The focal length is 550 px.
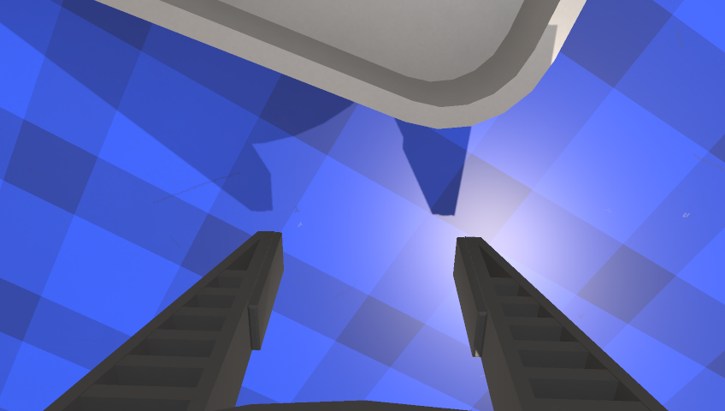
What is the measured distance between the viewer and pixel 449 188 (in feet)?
0.452

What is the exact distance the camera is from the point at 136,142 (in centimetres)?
13.4

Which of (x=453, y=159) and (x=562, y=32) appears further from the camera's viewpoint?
(x=453, y=159)

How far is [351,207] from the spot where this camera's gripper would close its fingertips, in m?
0.016

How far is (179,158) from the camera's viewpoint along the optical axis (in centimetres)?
13.6

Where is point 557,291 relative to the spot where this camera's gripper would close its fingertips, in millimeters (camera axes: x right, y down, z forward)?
(52, 12, 21)

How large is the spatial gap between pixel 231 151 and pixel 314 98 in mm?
25

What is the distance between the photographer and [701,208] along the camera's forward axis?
139mm

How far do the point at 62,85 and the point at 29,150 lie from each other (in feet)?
0.066

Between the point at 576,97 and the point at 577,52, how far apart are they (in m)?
0.010

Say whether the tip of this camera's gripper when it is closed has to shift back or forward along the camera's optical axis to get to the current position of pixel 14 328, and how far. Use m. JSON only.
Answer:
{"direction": "forward", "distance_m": 0.030}

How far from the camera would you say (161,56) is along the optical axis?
125mm

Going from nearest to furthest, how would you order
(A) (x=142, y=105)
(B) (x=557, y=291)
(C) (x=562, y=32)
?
(C) (x=562, y=32) < (A) (x=142, y=105) < (B) (x=557, y=291)

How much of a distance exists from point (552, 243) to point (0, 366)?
0.542 feet

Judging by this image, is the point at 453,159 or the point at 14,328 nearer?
the point at 453,159

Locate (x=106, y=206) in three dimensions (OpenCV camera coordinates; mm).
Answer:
(-66, 0, 142)

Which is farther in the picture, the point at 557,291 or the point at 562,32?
the point at 557,291

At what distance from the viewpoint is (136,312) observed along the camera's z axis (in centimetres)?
15.6

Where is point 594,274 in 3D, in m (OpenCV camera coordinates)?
(0.062, 0.019, 0.147)

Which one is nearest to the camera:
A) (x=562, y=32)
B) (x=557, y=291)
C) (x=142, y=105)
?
(x=562, y=32)

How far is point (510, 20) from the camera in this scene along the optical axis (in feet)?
0.385

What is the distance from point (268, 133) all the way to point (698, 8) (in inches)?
3.92

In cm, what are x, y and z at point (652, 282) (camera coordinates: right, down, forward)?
(7.8, 2.1, 14.8)

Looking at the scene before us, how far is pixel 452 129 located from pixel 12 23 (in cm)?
10.3

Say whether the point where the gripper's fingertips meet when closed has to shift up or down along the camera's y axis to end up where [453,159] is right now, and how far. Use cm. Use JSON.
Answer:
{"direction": "up", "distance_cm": 2.2}

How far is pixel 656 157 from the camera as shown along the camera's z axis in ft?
0.437

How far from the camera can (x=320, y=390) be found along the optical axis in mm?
167
